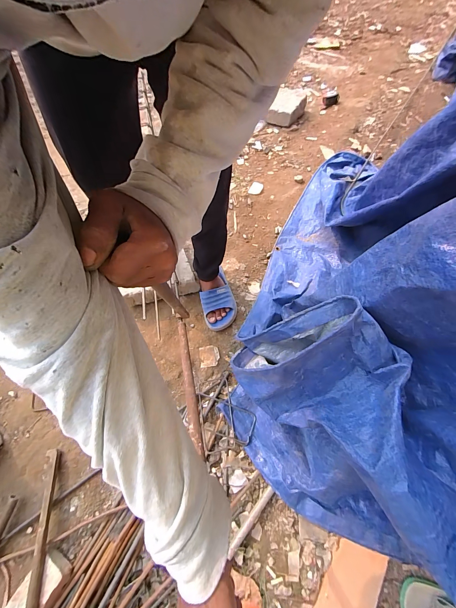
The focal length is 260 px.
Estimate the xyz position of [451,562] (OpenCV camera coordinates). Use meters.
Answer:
(0.339, 0.393, 0.391)

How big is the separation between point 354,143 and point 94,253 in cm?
149.8

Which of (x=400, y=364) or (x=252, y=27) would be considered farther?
(x=400, y=364)

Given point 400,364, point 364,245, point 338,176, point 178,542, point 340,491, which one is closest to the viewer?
point 178,542

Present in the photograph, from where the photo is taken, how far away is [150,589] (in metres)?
0.607

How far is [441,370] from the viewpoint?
54.6 centimetres

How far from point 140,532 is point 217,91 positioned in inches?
35.38

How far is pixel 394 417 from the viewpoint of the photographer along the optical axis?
1.421ft

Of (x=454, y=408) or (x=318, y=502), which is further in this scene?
(x=318, y=502)

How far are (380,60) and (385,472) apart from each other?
2213 mm

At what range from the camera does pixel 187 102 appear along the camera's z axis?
24.6cm

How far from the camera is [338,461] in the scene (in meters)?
0.584

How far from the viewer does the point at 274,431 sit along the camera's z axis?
69.7 centimetres

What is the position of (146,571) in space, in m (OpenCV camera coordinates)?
(-0.197, 0.645, 0.619)

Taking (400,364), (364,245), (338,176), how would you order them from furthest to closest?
1. (338,176)
2. (364,245)
3. (400,364)

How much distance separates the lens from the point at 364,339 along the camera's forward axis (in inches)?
19.56

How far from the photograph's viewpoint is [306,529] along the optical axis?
653 millimetres

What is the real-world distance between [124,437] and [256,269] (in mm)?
831

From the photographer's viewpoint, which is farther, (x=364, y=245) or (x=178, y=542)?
(x=364, y=245)

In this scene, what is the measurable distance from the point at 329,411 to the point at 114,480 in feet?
1.388

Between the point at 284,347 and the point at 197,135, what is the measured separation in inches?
20.97

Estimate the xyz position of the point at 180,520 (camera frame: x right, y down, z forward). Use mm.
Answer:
(-44, 200, 238)

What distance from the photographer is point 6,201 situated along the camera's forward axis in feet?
0.462
